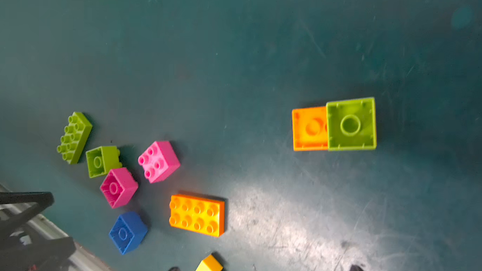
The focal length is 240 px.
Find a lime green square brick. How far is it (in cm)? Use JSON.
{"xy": [103, 156], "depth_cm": 29.0}
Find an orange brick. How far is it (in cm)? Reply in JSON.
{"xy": [197, 214], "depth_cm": 24.8}
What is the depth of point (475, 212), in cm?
16.4
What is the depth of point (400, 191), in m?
0.18
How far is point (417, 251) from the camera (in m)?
0.18
